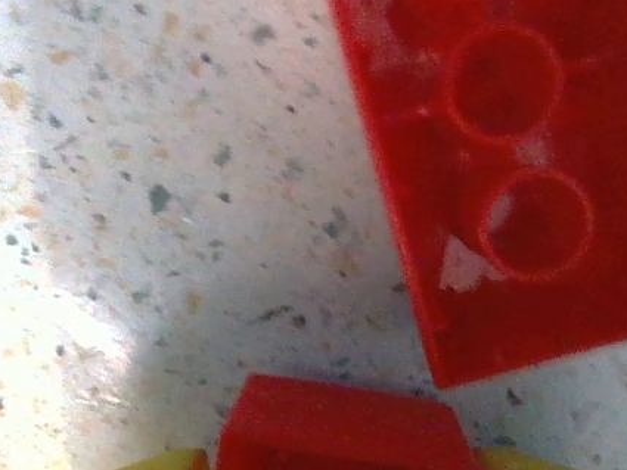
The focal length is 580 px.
(1) How much distance separates the camera from point column 508, row 165? Report lengths in centimetres.
Solution: roughly 6.5 cm
(2) Who's closer to the camera, point column 344, row 25 or point column 227, row 223?
Solution: point column 344, row 25
(3) I'm wondering how far point column 227, row 223 is from point column 344, row 25. Report lengths in centimetres.
Solution: roughly 3.7 cm
